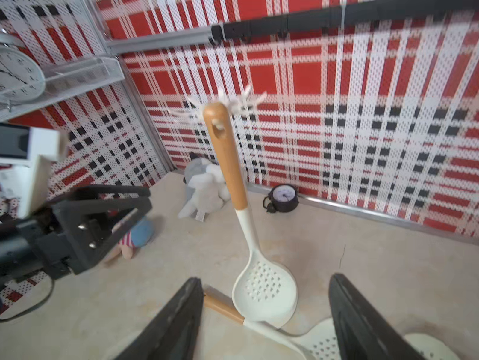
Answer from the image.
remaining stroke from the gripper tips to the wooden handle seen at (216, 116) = 0.113 metres
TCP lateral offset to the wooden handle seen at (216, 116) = 0.042 metres to the left
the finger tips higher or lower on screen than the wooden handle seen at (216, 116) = lower
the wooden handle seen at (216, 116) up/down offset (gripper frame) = 0.054 metres up
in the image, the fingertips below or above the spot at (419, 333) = above
